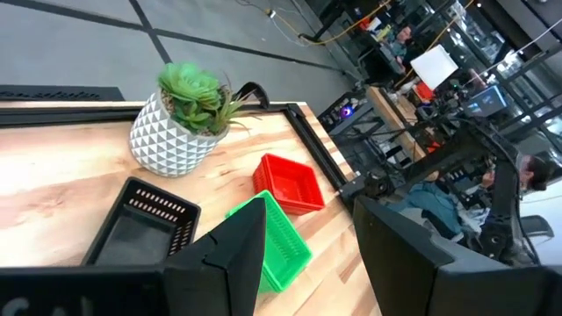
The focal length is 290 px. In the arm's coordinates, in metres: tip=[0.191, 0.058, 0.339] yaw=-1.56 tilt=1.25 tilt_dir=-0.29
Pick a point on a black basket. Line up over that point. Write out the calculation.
Black basket: pixel (147, 231)
Going straight down, the gripper lands: below the picture
Gap right in the picture ≈ 0.028 m
Gap up in the picture ≈ 0.161 m
Picture right, in the arm's axes = (cos(yaw), sin(yaw)) = (cos(-1.56), sin(-1.56)) = (0.011, -1.000)
Picture up, in the arm's axes = (-sin(yaw), cos(yaw)) = (1.000, 0.011)
Move = gap right × picture right + gap up × picture up = 0.028 × (0.011, -1.000) + 0.161 × (1.000, 0.011) = (0.161, -0.026) m
Target = tip + move = (0.191, 0.058) + (0.161, -0.026) = (0.352, 0.032) m
Distance to move = √(0.161² + (-0.026)²) = 0.163 m
Already lined up (within 0.02 m)? 0.163 ≥ 0.02, so no
